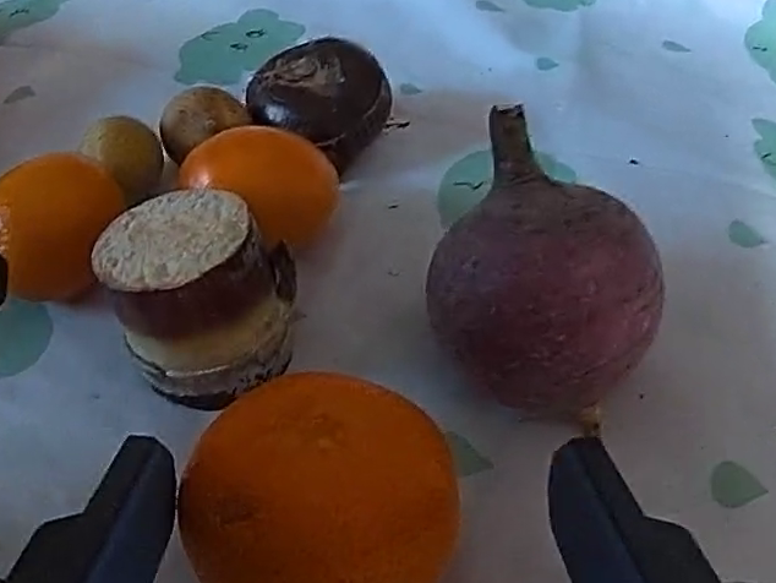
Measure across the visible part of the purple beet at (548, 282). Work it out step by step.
True span ≈ 4.6 cm
Edge pixels: (500, 404), (587, 187)
Span in pixels = √((587 − 500)² + (404 − 187)²) = 234 px
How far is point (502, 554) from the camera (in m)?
0.133
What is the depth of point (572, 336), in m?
0.133
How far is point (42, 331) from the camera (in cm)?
17.1
